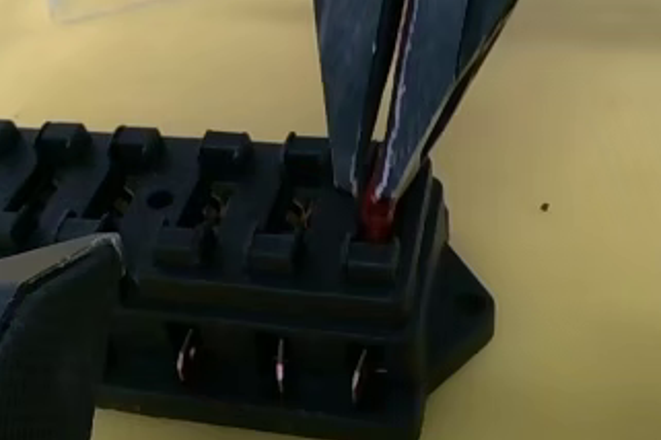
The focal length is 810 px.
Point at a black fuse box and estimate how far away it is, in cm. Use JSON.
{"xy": [264, 319], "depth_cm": 12.1}
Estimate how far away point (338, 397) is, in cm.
12.7
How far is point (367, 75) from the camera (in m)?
0.121
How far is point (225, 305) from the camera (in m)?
0.123
